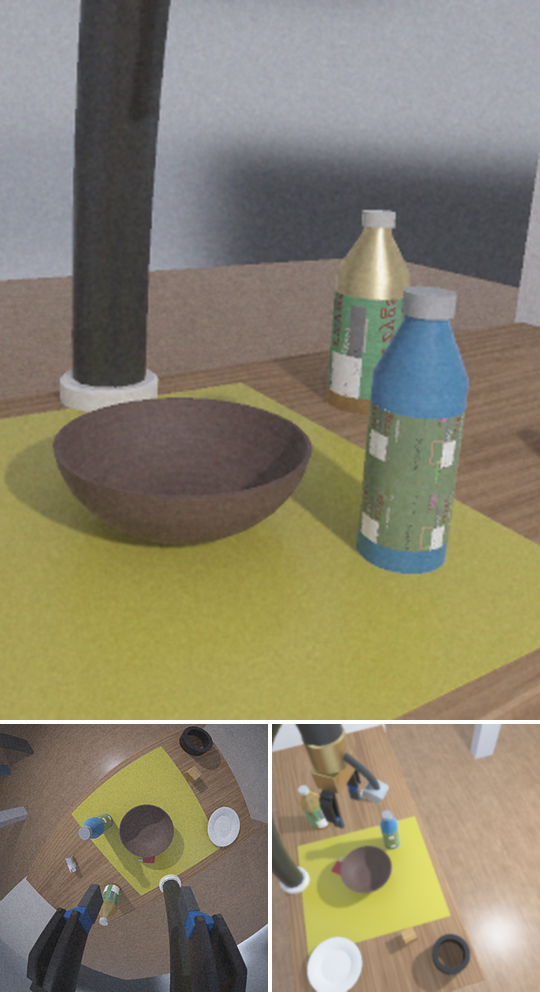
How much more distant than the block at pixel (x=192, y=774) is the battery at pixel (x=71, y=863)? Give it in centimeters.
~16.9 centimeters
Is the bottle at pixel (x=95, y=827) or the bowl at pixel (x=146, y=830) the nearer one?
The bottle
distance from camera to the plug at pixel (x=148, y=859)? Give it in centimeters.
~45.4 centimeters
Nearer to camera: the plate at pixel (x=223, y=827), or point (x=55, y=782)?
The plate at pixel (x=223, y=827)
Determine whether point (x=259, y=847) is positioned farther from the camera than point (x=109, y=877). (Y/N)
Y
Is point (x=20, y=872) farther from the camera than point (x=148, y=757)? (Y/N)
Y
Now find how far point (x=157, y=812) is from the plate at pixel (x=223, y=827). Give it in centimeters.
~26.3 centimeters
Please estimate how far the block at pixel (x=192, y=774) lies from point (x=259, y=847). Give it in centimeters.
~169.6 centimeters
